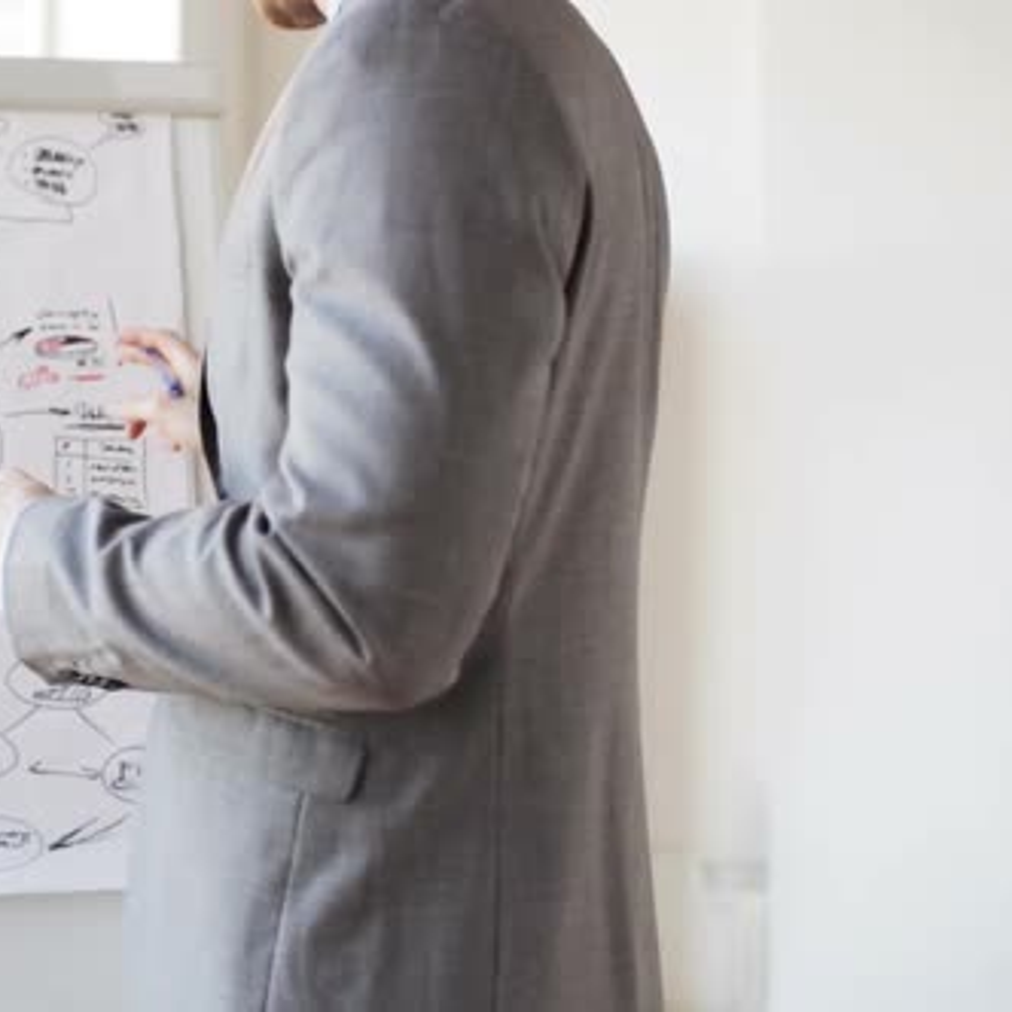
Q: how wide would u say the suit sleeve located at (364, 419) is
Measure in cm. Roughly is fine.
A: 20
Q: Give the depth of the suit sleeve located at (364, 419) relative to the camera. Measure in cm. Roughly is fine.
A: 130
